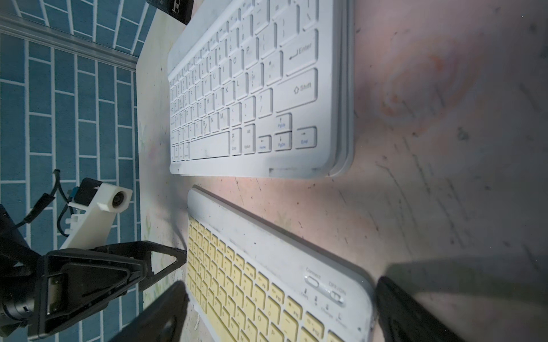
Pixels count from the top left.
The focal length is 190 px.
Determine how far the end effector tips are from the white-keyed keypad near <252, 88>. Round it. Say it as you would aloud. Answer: Eleven centimetres.
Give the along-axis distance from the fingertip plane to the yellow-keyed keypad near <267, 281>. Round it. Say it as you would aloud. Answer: Four centimetres.
